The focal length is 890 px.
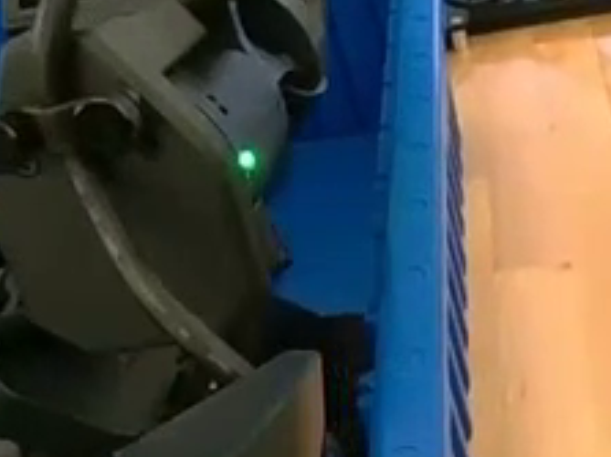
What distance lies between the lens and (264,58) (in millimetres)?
258

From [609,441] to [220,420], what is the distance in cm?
39.3

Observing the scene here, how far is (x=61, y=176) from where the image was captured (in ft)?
0.692

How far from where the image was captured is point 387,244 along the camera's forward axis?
0.904 ft

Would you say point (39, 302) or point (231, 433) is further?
point (39, 302)

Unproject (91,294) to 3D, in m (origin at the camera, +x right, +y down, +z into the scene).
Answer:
(-0.051, 0.016, 0.226)

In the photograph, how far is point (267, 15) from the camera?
0.266 m

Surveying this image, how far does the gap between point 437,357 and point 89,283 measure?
91mm

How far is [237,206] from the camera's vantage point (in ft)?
0.690

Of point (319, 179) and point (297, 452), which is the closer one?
point (297, 452)

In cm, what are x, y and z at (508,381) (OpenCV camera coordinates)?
(11.3, 8.6, 48.2)

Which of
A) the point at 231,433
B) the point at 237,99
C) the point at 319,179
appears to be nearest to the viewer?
the point at 231,433

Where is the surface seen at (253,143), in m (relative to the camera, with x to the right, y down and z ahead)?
(-0.012, -0.021, 0.221)

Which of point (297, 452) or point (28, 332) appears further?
point (28, 332)

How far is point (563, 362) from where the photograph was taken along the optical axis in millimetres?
482

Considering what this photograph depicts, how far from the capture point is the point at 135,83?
201 millimetres

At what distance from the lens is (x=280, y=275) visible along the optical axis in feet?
1.917

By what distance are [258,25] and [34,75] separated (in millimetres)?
81

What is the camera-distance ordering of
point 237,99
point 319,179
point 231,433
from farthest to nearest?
point 319,179 > point 237,99 > point 231,433

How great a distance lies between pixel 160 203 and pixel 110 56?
0.115 feet

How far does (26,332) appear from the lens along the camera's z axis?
0.271 metres

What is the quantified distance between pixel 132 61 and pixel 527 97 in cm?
54.6

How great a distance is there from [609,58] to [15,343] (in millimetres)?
580
